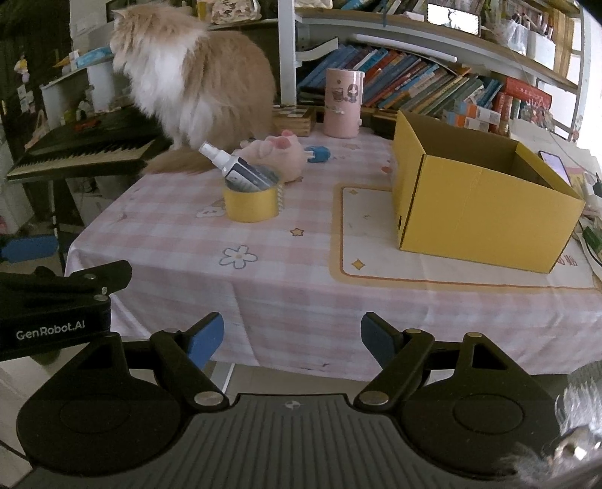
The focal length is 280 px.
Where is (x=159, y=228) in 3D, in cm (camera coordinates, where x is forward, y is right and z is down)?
(34.4, -17.3, -3.0)

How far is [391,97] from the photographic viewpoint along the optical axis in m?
0.692

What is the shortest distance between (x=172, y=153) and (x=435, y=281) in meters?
0.497

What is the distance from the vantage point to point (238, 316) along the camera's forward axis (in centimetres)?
31.1

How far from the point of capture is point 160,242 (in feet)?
1.053

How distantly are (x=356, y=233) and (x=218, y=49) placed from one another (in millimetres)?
399

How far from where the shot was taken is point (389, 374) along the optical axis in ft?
0.213

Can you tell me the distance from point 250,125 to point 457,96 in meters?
0.628

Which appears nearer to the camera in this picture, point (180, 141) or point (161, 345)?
point (161, 345)

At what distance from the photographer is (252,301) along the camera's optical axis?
0.940ft

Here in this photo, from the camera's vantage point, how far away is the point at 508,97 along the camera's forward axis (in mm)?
580

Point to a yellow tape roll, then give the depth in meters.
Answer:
[251, 203], 0.331 meters

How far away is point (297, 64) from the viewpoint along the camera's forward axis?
643mm

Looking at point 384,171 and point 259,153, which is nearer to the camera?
point 259,153

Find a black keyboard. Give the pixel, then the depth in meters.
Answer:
(82, 150), 0.645 meters

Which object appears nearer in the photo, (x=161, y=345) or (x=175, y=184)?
(x=161, y=345)

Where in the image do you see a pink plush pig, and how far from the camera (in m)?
(276,152), 0.370 m

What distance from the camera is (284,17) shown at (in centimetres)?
52.9

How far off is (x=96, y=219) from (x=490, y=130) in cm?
98.5

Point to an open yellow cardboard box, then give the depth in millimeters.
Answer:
(478, 203), 238 millimeters

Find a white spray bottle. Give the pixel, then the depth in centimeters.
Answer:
(235, 169), 33.4 centimeters

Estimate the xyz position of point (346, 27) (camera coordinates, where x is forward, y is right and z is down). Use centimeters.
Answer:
(66.5, 17.6, -69.5)

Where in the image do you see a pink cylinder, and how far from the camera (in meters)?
(343, 102), 0.545 meters
